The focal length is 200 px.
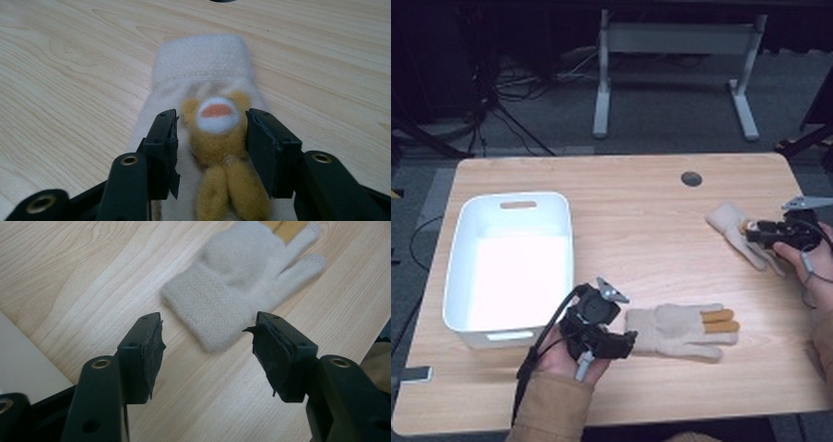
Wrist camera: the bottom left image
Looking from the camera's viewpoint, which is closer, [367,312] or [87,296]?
[87,296]

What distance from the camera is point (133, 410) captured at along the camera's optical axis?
0.516ft

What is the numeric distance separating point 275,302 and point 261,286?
0.069 ft

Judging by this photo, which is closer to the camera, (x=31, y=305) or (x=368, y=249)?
(x=31, y=305)

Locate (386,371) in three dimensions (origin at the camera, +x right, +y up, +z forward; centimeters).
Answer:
(20.0, -4.2, 20.6)

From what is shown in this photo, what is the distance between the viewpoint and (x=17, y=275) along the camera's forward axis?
0.584 ft

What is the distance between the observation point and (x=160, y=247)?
0.203 metres

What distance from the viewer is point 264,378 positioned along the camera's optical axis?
0.177m

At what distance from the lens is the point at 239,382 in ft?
0.569

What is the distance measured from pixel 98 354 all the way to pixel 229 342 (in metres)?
0.111

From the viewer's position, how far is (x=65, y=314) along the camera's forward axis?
173 millimetres

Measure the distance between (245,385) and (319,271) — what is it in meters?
0.145

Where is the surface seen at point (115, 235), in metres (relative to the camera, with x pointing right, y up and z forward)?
(-0.080, 0.097, 0.201)

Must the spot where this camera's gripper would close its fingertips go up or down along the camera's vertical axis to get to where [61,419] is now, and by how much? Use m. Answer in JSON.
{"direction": "down", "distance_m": 0.022}

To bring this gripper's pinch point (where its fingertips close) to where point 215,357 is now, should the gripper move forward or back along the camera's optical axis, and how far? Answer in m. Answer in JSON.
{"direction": "forward", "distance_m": 0.065}

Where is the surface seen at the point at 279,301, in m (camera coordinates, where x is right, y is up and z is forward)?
(0.082, 0.029, 0.195)

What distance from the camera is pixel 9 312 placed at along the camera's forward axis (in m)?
0.168

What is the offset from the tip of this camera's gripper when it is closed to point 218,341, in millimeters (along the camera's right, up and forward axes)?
(10, -2, 56)

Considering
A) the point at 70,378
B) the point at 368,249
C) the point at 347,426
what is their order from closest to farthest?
the point at 347,426 < the point at 70,378 < the point at 368,249

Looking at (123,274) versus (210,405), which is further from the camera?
(123,274)

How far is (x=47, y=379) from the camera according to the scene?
15.1cm

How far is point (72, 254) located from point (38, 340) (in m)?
0.086

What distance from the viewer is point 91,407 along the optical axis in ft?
0.180

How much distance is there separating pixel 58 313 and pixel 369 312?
30.7 cm

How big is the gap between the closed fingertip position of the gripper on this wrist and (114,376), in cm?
5.9

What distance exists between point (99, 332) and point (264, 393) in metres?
0.152

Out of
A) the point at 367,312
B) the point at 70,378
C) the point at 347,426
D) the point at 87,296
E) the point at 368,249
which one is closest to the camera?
the point at 347,426
